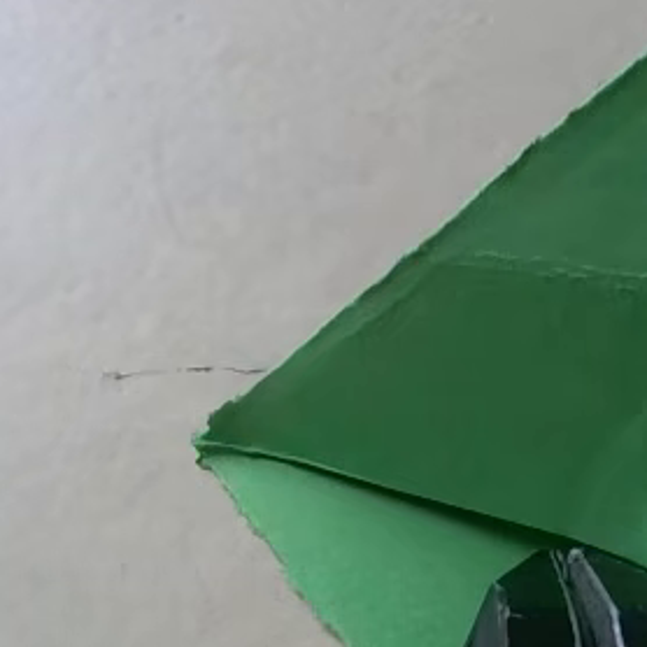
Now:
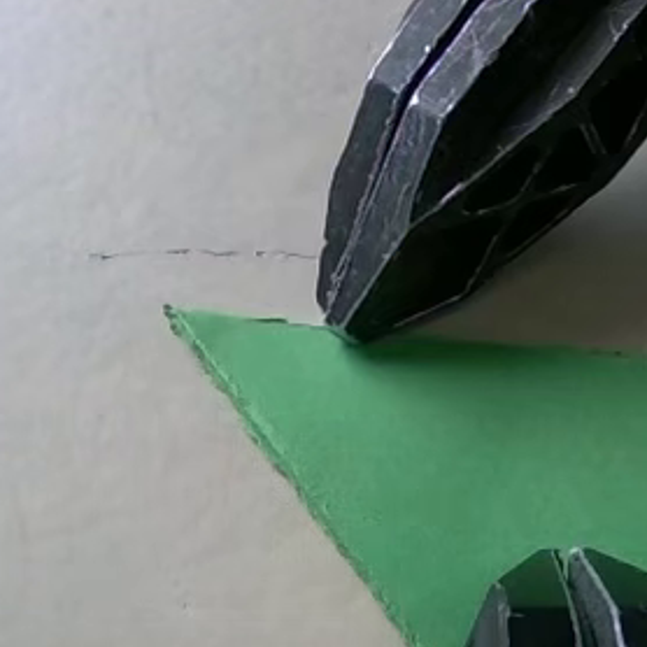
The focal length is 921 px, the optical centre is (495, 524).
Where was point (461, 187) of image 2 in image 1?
moved
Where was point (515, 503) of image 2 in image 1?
out of view
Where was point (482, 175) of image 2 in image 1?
moved
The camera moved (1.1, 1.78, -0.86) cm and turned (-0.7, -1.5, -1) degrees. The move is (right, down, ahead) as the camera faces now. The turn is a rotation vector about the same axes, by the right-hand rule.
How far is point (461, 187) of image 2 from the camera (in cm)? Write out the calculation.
Same point in image 1: it moved, so can't triangulate
Depth: about 10.8 cm
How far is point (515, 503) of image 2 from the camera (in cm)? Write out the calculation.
Same point in image 1: out of view, so can't triangulate
Depth: about 10.5 cm
